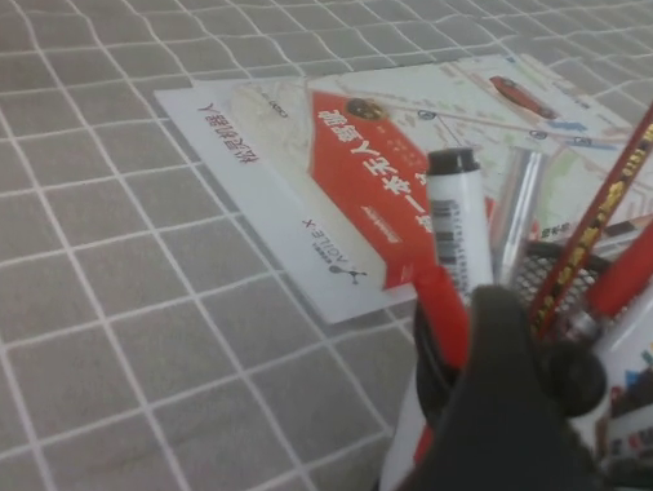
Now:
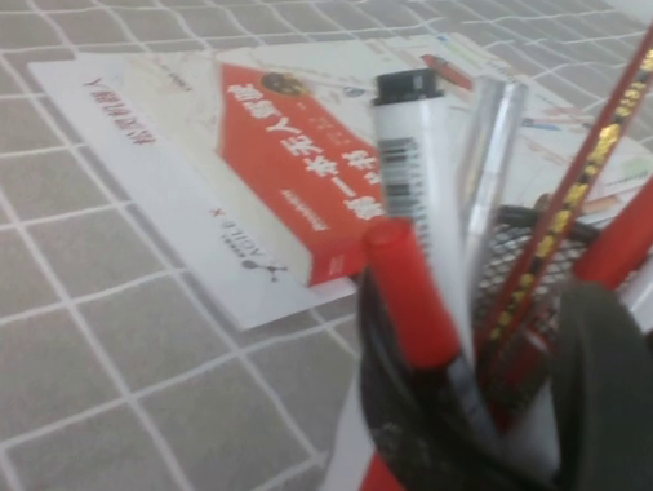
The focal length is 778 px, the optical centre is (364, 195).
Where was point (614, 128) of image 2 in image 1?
[620, 185]
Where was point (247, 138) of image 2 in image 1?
[334, 160]
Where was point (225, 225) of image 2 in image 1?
[315, 235]
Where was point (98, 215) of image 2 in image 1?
[214, 223]
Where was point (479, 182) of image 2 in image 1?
[510, 228]
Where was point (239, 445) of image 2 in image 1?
[326, 415]
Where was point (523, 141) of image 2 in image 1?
[580, 160]
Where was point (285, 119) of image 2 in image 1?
[367, 142]
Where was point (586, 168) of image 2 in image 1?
[598, 215]
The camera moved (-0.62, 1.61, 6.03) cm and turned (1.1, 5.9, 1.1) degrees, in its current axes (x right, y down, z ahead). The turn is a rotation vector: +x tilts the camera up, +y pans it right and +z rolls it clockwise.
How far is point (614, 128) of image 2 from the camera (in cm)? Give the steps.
Match in image 1: (620, 185)
Lens distortion: small
Without the rotation = (620, 185) rotated by (-1.1, -5.9, -1.1) degrees = (534, 196)
Disparity in x = 534 - 614 = -80 px
Pixels from centre = 534 - 364 = 170 px
Depth = (focal length * move right - pixels from centre * move ahead) / disparity = (778 * (-0.62) - 170 * 6.03) / (-80) = (-482.36 - 1025.1) / (-80) = -1507.46 / (-80) = 18.8 cm
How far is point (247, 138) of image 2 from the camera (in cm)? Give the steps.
Match in image 1: (334, 160)
Lens distortion: small
Without the rotation = (334, 160) rotated by (-1.1, -5.9, -1.1) degrees = (253, 176)
Disparity in y = 176 - 138 = 38 px
Pixels from centre = 176 - 195 = -19 px
Depth = (focal length * move down - pixels from centre * move ahead) / disparity = (778 * 1.61 - (-19) * 6.03) / 38 = (1252.58 - (-114.57)) / 38 = 1367.15 / 38 = 36.0 cm
